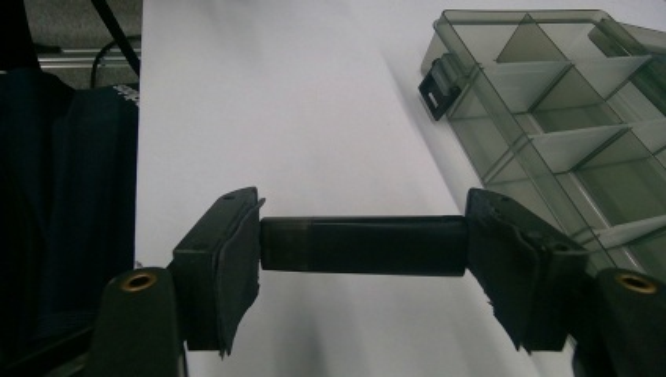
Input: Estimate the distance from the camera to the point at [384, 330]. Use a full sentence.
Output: From where the picture was taken, the point at [384, 330] is about 14.3 cm away.
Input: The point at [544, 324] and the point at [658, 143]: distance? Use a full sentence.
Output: The actual distance between the point at [544, 324] and the point at [658, 143] is close to 21.3 cm.
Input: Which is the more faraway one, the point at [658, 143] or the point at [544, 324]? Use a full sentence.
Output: Between the point at [658, 143] and the point at [544, 324], the greater distance from the camera belongs to the point at [658, 143].
